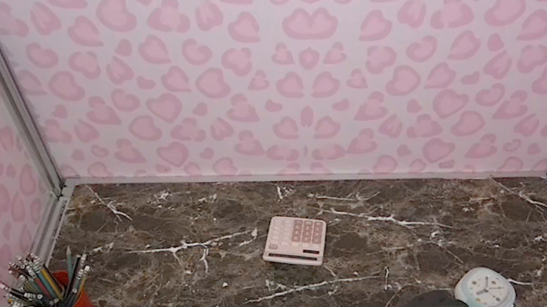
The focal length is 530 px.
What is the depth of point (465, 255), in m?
1.094
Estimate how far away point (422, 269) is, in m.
1.067
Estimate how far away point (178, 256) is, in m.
1.097
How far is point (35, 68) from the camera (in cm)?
104.6
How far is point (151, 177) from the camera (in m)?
1.268
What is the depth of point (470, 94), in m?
1.103
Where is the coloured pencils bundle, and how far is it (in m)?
(31, 286), 0.864 m
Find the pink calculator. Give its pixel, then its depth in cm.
(294, 241), 109.3 cm
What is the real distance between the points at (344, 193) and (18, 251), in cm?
72.8
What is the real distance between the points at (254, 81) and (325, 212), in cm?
32.0
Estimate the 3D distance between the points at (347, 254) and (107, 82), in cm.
60.8
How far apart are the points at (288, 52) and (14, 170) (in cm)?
63.0
